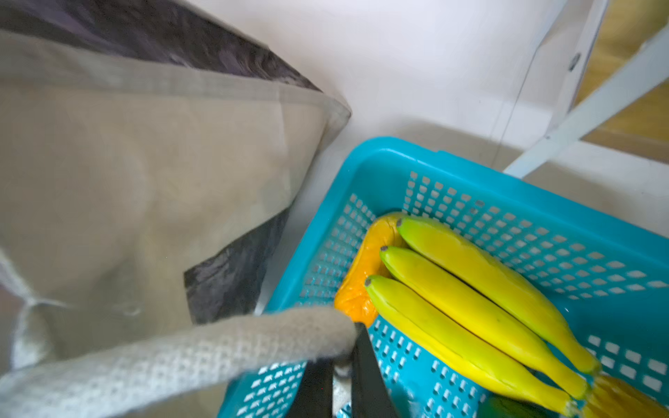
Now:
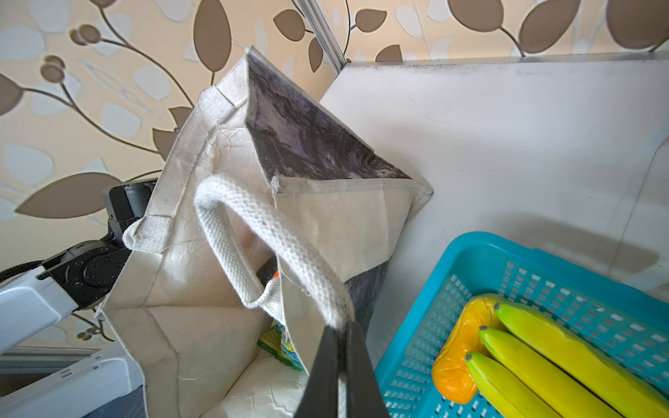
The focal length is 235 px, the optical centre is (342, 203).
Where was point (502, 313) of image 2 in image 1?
[404, 229]
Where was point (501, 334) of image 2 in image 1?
[402, 251]
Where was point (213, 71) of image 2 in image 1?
out of view
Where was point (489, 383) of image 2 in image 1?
[387, 304]
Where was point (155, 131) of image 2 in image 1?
out of view
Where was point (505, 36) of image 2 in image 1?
out of view
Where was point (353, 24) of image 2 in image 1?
out of view
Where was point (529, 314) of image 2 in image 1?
[430, 226]
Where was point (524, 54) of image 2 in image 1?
out of view
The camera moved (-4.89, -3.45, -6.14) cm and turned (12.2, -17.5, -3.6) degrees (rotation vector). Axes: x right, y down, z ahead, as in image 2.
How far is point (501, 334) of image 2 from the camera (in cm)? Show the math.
Match in image 1: (402, 251)
Lens distortion: small, but non-square pixels can throw off triangulation
Estimated depth ≈ 22.5 cm
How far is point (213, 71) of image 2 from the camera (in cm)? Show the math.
Match in image 1: out of view, so can't triangulate
Estimated depth ≈ 57.3 cm
